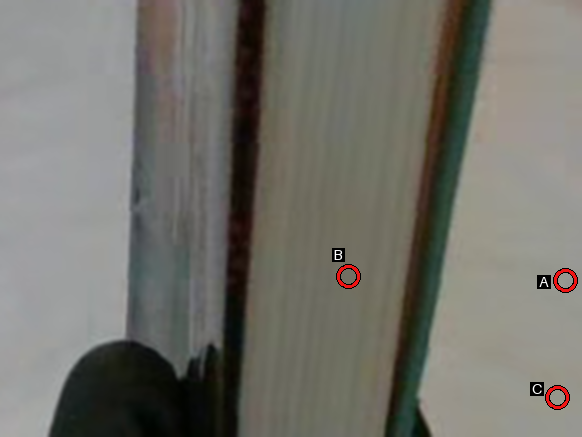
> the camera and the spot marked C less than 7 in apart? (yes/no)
No.
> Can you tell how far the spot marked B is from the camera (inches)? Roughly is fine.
The range from the camera to the spot marked B is 2 in.
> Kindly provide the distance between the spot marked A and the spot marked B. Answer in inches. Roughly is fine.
A string stretched from the spot marked A to the spot marked B would measure 11 in.
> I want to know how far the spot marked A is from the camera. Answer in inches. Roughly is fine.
Looking through the camera, the spot marked A is about 13 in away.
